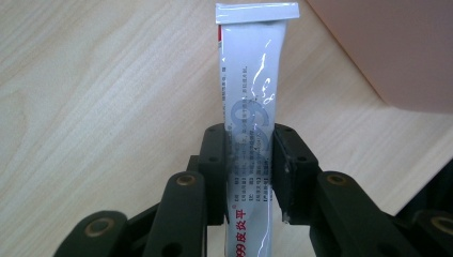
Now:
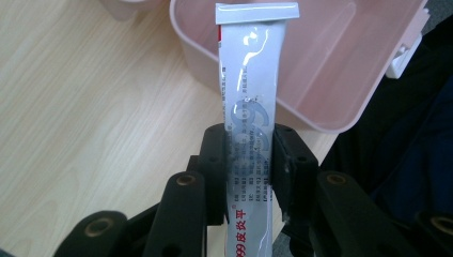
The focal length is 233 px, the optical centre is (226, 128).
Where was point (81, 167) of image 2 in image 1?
[37, 94]
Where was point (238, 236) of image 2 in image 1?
moved
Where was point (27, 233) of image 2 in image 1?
out of view
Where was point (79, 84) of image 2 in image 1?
out of view
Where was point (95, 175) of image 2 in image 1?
[63, 114]
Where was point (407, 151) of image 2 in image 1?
out of view
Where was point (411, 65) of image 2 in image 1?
out of view
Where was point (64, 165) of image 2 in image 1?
[1, 82]
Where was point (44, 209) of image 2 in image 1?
out of view
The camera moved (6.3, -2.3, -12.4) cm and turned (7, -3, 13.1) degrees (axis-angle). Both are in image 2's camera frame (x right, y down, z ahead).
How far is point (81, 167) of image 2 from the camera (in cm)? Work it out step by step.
Same point in image 1: (37, 94)
Lens distortion: small
Corrected for the turn = (37, 94) rotated by (-7, 3, -13.1) degrees = (57, 164)
Disparity in x = 57 - 81 = -24 px
Pixels from centre = 57 - 226 = -169 px
Depth = (focal length × move right - pixels from centre × move ahead) / disparity = (233 × 6.3 - (-169) × (-12.4)) / (-24) = (1467.9 - 2095.6) / (-24) = -627.7 / (-24) = 26.2 cm
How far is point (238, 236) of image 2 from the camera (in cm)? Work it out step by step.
Same point in image 1: it moved, so can't triangulate
Depth ≈ 9.4 cm
